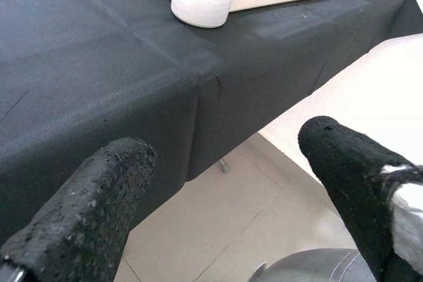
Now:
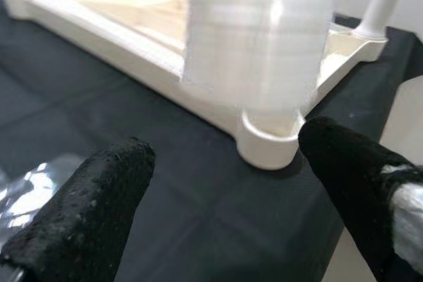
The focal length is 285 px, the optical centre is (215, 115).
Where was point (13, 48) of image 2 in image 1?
out of view
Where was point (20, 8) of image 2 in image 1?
out of view
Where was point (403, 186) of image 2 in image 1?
on the gripper
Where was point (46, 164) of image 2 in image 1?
out of view
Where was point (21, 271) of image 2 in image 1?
on the gripper
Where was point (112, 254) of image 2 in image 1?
on the gripper
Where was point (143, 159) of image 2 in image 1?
on the gripper
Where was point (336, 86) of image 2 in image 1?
out of view
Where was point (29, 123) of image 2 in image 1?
out of view
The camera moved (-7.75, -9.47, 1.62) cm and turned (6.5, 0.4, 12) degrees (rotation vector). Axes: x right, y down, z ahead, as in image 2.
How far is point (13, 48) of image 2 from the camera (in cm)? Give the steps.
Match in image 1: out of view, so can't triangulate
Depth ≈ 38.7 cm
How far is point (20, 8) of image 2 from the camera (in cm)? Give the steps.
Match in image 1: out of view, so can't triangulate
Depth ≈ 46.7 cm
